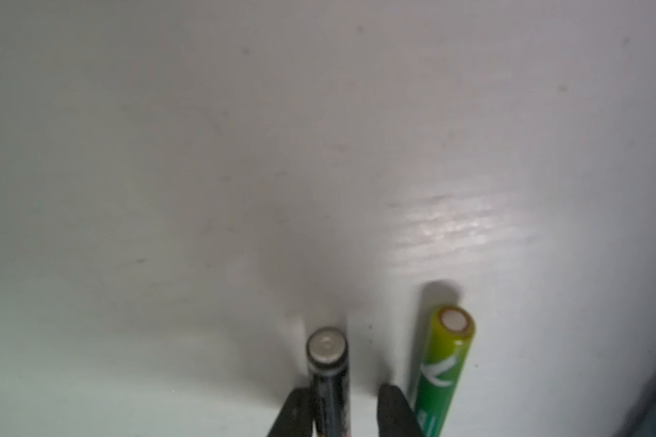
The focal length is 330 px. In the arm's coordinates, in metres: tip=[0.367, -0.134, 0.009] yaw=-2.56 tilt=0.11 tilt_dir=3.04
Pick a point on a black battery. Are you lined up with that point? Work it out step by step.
Black battery: pixel (329, 394)
Going straight down, the gripper lands at: (349, 402)
Error right in the picture ≈ -0.006 m
Error up in the picture ≈ 0.017 m
Picture right, in the arm's axes = (cos(yaw), sin(yaw)) = (cos(-2.56), sin(-2.56)) = (-0.836, -0.549)
Picture up, in the arm's axes = (-sin(yaw), cos(yaw)) = (0.549, -0.836)
Move = error right × picture right + error up × picture up = -0.006 × (-0.836, -0.549) + 0.017 × (0.549, -0.836) = (0.014, -0.011) m
Goal = tip + move = (0.367, -0.134) + (0.014, -0.011) = (0.381, -0.145) m
Distance to move = √(0.014² + (-0.011)²) = 0.018 m
Lined up (within 0.02 m)? 0.018 < 0.02, so yes
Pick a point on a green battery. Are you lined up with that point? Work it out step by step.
Green battery: pixel (442, 372)
Going straight down, the gripper lands at: (349, 402)
Error right in the picture ≈ 0.021 m
Error up in the picture ≈ 0.023 m
Picture right, in the arm's axes = (cos(yaw), sin(yaw)) = (cos(-2.56), sin(-2.56)) = (-0.836, -0.549)
Picture up, in the arm's axes = (-sin(yaw), cos(yaw)) = (0.549, -0.836)
Move = error right × picture right + error up × picture up = 0.021 × (-0.836, -0.549) + 0.023 × (0.549, -0.836) = (-0.005, -0.031) m
Goal = tip + move = (0.367, -0.134) + (-0.005, -0.031) = (0.362, -0.165) m
Distance to move = √((-0.005)² + (-0.031)²) = 0.031 m
Lined up (within 0.02 m)? 0.031 ≥ 0.02, so no
